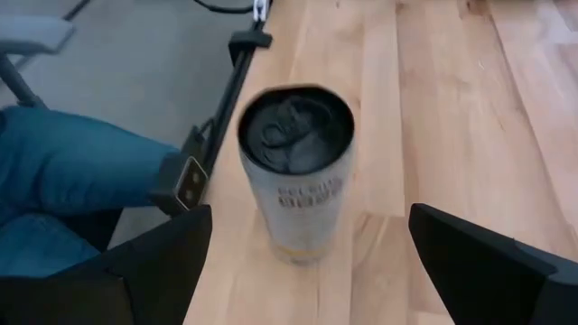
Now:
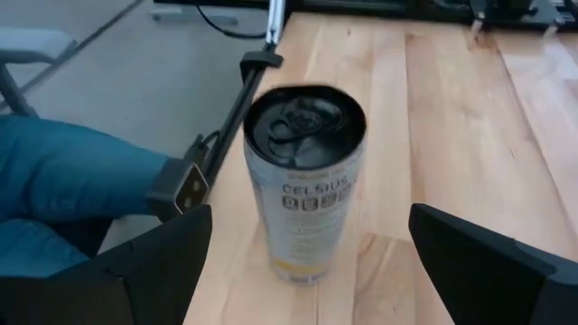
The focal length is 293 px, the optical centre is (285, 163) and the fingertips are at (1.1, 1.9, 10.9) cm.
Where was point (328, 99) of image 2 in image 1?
[316, 100]
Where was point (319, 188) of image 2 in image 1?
[312, 189]
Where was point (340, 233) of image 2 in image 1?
[336, 217]
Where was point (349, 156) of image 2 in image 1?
[339, 158]
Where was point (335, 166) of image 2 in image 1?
[326, 169]
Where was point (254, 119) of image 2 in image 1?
[247, 122]
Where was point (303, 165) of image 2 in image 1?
[296, 170]
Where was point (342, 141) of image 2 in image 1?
[332, 140]
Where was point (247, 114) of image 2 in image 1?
[241, 118]
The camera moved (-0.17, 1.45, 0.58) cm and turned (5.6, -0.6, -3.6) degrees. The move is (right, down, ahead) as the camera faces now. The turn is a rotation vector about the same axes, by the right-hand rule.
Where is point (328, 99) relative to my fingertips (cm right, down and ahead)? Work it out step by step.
In image 1: (316, 100)
Lens distortion: small
With the camera's turn undone = (316, 100) rotated by (-5.6, 0.6, 3.6) degrees = (322, 131)
Parallax in y = 131 - 99 = 32 px
Pixels from centre = 131 - 163 = -32 px
Depth = (focal length * move down - pixels from centre * move ahead) / parallax = (293 * 1.45 - (-32) * 0.58) / 32 = (424.85 - (-18.56)) / 32 = 443.41 / 32 = 13.9 cm
Right of the camera = (x - centre x) * depth / focal length = (328 - 285) * 13.9 / 293 = 2.0 cm
Down from the camera = (y - centre y) * depth / focal length = (99 - 163) * 13.9 / 293 = -3.0 cm
From the fingertips = (right, down, depth) - fingertips = (2.0, -3.0, 13.9) - (1.1, 1.9, 10.9) = (0.9, -4.9, 3.0) cm
Would the fingertips close on that exact spot? no
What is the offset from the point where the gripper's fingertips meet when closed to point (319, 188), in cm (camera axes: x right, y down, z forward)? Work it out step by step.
In image 1: (312, 189)
Lens distortion: small
With the camera's turn undone = (312, 189) rotated by (-5.6, 0.6, 3.6) degrees = (313, 220)
Parallax in y = 220 - 188 = 32 px
Pixels from centre = 220 - 163 = 57 px
Depth = (focal length * move down - pixels from centre * move ahead) / parallax = (293 * 1.45 - 57 * 0.58) / 32 = (424.85 - 33.06) / 32 = 391.79 / 32 = 12.2 cm
Right of the camera = (x - centre x) * depth / focal length = (319 - 285) * 12.2 / 293 = 1.4 cm
Down from the camera = (y - centre y) * depth / focal length = (188 - 163) * 12.2 / 293 = 1.0 cm
From the fingertips = (right, down, depth) - fingertips = (1.4, 1.0, 12.2) - (1.1, 1.9, 10.9) = (0.3, -0.9, 1.3) cm
Would the fingertips close on that exact spot? maybe
